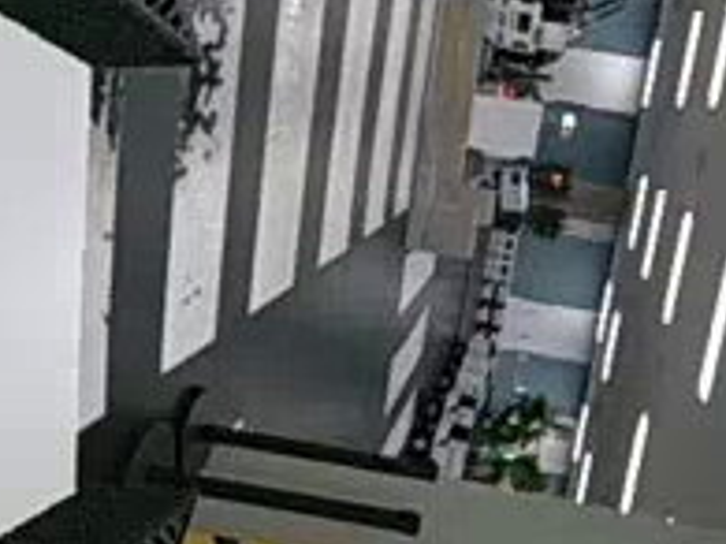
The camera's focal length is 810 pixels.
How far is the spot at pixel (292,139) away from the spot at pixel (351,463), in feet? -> 4.6 feet
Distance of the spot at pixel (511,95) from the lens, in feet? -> 28.8 feet
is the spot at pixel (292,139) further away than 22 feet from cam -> Nope
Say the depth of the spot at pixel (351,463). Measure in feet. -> 9.3 feet
